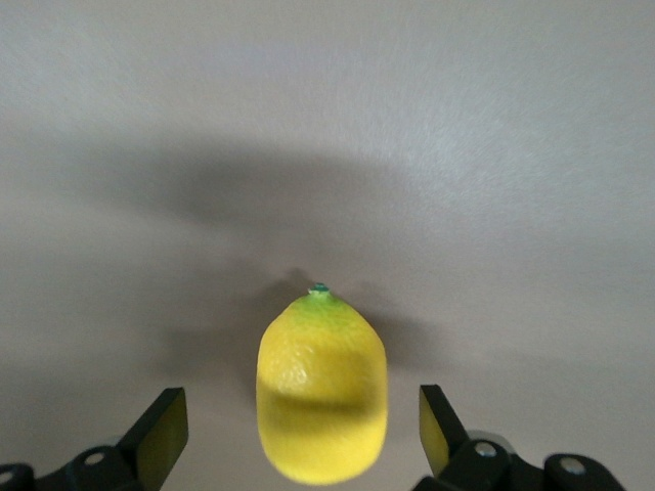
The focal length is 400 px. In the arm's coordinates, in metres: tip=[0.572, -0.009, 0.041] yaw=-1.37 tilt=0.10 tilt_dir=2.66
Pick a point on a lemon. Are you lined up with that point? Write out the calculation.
Lemon: at (322, 387)
Where the gripper would land: (303, 391)
Gap right in the picture ~ 0.009 m
Gap up in the picture ~ 0.014 m
Picture right, in the arm's axes = (cos(yaw), sin(yaw)) = (cos(-1.37), sin(-1.37)) = (0.199, -0.980)
Picture up, in the arm's axes = (-sin(yaw), cos(yaw)) = (0.980, 0.199)
Move = gap right * picture right + gap up * picture up = 0.009 * (0.199, -0.980) + 0.014 * (0.980, 0.199) = (0.016, -0.006) m
New position = tip + move = (0.572, -0.009) + (0.016, -0.006) = (0.588, -0.015) m
Distance to move = sqrt(0.016**2 + (-0.006)**2) = 0.017 m
Lined up (within 0.02 m)? 0.017 < 0.02, so yes
